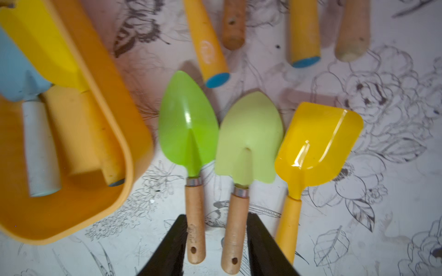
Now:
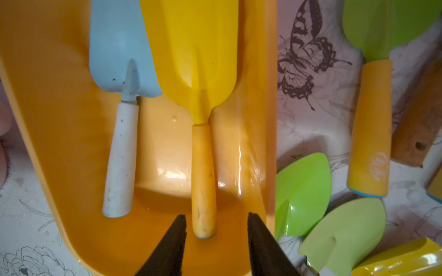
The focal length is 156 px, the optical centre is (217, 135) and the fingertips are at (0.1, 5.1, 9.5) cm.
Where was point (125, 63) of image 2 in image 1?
[23, 74]
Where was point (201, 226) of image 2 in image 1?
[106, 173]
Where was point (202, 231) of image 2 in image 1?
[109, 177]
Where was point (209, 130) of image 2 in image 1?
[93, 95]
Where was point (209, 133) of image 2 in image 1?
[94, 97]
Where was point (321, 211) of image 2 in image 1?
[214, 124]
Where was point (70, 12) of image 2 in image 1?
out of view
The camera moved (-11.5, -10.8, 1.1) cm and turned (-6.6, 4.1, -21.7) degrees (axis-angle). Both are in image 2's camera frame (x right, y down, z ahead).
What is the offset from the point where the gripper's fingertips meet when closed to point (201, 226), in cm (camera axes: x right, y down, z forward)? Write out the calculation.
Same point in image 1: (106, 173)
Lens distortion: small
Without the rotation = (106, 173) rotated by (6.6, -4.1, 21.7) degrees = (86, 109)
Disparity in y = 109 − 226 = -117 px
Pixels from centre = 109 − 135 = -26 px
Depth = (focal length × move down − pixels from centre × move ahead) ÷ disparity = (156 × (-10.8) − (-26) × 1.1) ÷ (-117) = (-1684.8 − (-28.6)) ÷ (-117) = -1656.2 ÷ (-117) = 14.2 cm
Right of the camera ≈ -1.5 cm
Down from the camera ≈ 7.8 cm
From the fingertips = (right, down, depth) − fingertips = (-1.5, 7.8, 14.2) − (0.1, 5.1, 9.5) = (-1.6, 2.7, 4.7) cm
Would closing now pinch that exact spot? no
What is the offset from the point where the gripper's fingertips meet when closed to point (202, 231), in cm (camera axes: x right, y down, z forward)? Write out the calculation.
Same point in image 1: (109, 177)
Lens distortion: small
Without the rotation = (109, 177) rotated by (6.6, -4.1, 21.7) degrees = (88, 114)
Disparity in y = 114 − 231 = -117 px
Pixels from centre = 114 − 135 = -21 px
Depth = (focal length × move down − pixels from centre × move ahead) ÷ disparity = (156 × (-10.8) − (-21) × 1.1) ÷ (-117) = (-1684.8 − (-23.1)) ÷ (-117) = -1661.7 ÷ (-117) = 14.2 cm
Right of the camera ≈ -1.3 cm
Down from the camera ≈ 8.2 cm
From the fingertips = (right, down, depth) − fingertips = (-1.3, 8.2, 14.2) − (0.1, 5.1, 9.5) = (-1.4, 3.1, 4.7) cm
Would closing now pinch that exact spot? no
